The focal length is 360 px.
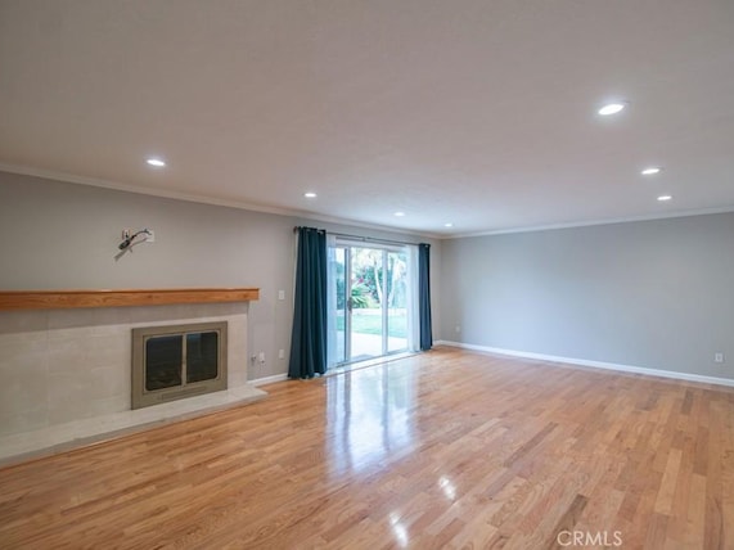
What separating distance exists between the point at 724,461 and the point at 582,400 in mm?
1481

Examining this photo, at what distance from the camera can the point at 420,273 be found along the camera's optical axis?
7.26 metres

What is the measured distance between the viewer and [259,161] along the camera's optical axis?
3.11 meters

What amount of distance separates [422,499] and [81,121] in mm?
3299

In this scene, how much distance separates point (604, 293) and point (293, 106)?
18.7 feet

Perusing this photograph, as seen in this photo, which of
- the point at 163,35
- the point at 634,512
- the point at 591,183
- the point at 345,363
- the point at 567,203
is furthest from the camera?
the point at 345,363

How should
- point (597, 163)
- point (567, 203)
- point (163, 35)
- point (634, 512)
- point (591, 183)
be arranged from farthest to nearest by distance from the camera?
1. point (567, 203)
2. point (591, 183)
3. point (597, 163)
4. point (634, 512)
5. point (163, 35)

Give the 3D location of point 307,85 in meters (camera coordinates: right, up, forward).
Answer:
(-0.30, 0.99, 1.88)

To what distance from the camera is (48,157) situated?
3112mm

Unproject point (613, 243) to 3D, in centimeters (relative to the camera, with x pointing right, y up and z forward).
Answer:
(393, 50, 559)

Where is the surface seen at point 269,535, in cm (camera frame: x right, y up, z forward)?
(-55, -147, 205)

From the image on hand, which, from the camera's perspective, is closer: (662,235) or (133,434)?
(133,434)

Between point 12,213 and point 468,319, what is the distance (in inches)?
271

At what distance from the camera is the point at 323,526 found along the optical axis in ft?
6.94

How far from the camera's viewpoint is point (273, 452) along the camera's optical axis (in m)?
3.02

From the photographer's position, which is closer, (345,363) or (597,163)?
(597,163)

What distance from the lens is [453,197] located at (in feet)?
14.0

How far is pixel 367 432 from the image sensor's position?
3418mm

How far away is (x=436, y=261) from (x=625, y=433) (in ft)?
16.3

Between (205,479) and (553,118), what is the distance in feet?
11.2

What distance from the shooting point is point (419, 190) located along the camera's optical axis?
397 centimetres

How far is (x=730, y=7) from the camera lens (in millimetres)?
1270
